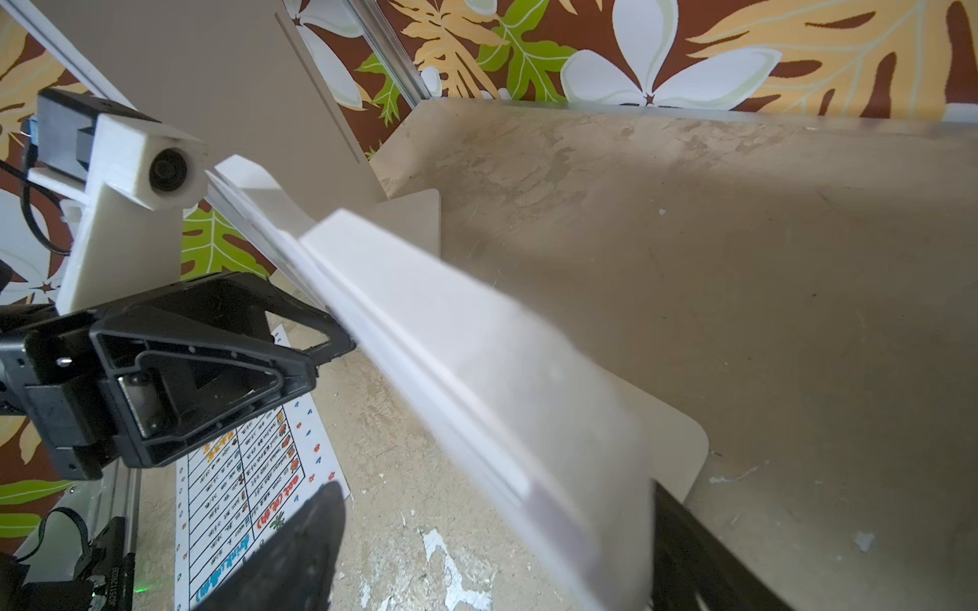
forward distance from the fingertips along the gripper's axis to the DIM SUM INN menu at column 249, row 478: 7.5 in.
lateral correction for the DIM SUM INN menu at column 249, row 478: Left.
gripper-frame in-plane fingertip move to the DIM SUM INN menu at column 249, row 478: Left 10.3 in / down 9.3 in.
